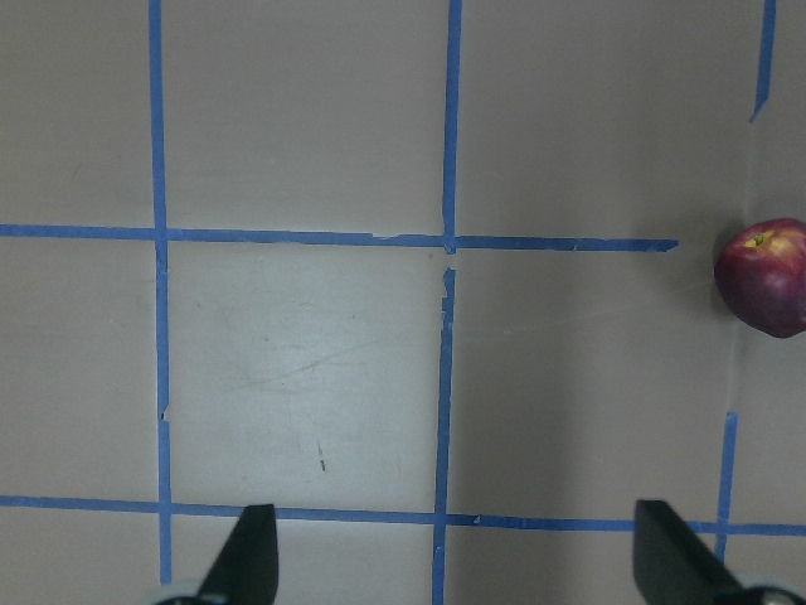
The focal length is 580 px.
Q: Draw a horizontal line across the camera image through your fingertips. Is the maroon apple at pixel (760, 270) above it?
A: Yes.
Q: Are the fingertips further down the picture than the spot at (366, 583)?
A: No.
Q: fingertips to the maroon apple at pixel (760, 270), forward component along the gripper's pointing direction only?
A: Something like 26.1 centimetres.
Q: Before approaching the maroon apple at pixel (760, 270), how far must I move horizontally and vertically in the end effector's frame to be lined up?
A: You'd move 23.6 centimetres right and 5.3 centimetres up.
